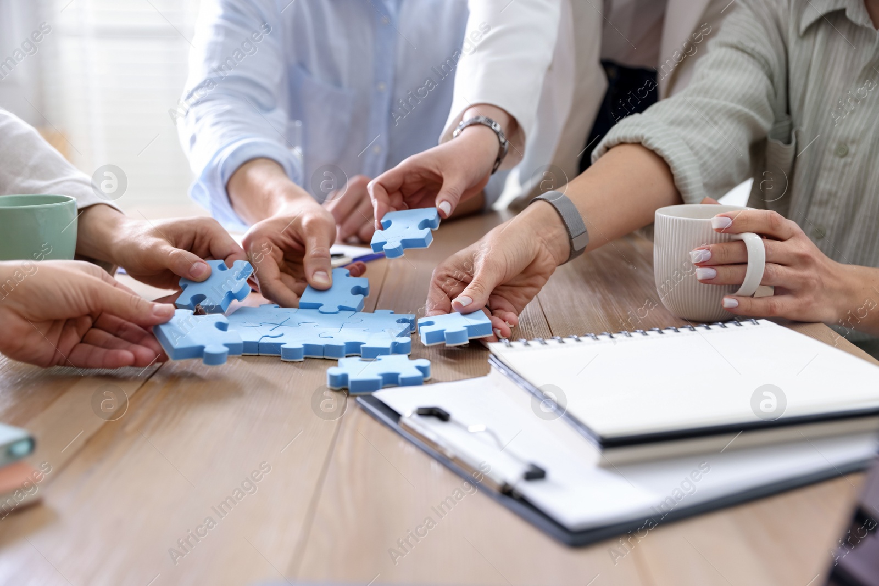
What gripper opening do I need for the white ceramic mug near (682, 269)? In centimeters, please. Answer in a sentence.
In reality, the white ceramic mug near (682, 269) is 9.0 centimeters wide.
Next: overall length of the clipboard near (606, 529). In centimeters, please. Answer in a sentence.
End to end, the clipboard near (606, 529) spans about 26.6 centimeters.
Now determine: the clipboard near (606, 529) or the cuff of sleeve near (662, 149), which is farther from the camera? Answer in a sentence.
Of the clipboard near (606, 529) and the cuff of sleeve near (662, 149), the more remote from the camera is the cuff of sleeve.
